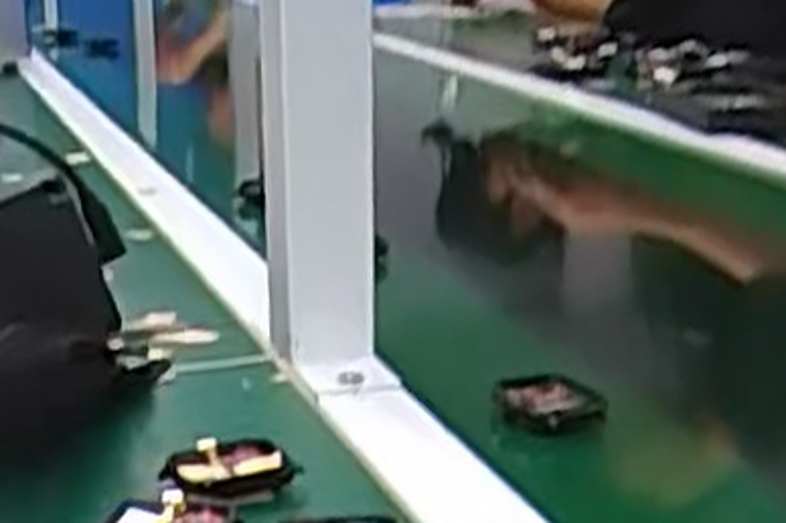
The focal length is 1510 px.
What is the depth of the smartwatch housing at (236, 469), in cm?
54.8
